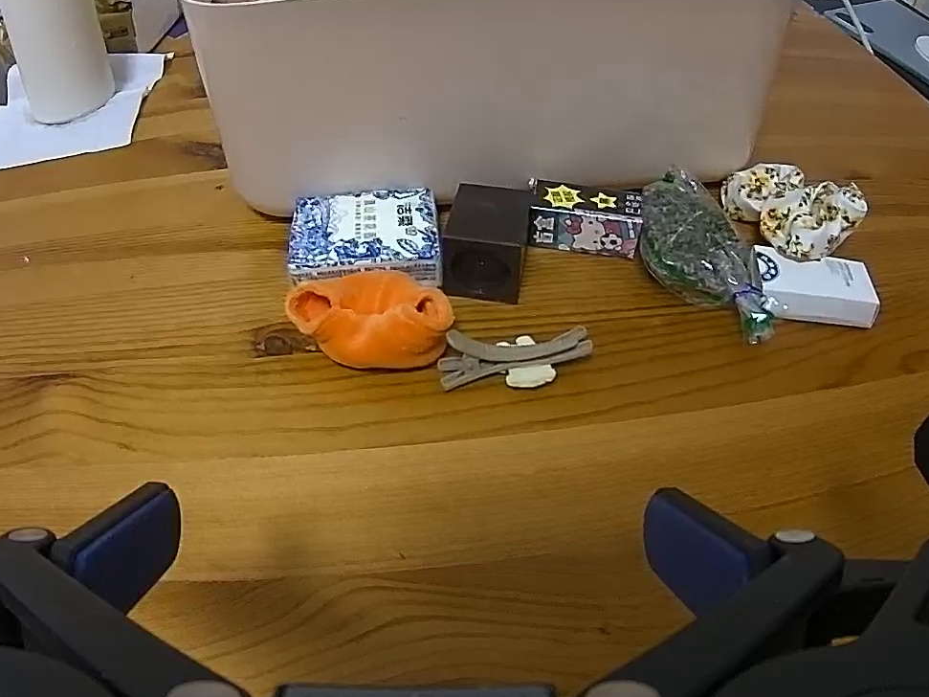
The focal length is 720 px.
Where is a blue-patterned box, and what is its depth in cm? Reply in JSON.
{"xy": [366, 234], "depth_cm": 30.2}
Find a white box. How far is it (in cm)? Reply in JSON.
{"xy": [820, 289], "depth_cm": 28.0}
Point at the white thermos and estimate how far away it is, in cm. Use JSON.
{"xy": [47, 13], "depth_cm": 38.6}
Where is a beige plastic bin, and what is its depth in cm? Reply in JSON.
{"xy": [489, 78], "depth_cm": 28.5}
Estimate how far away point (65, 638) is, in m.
0.067
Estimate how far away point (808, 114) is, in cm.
42.2
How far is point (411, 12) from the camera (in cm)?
25.8
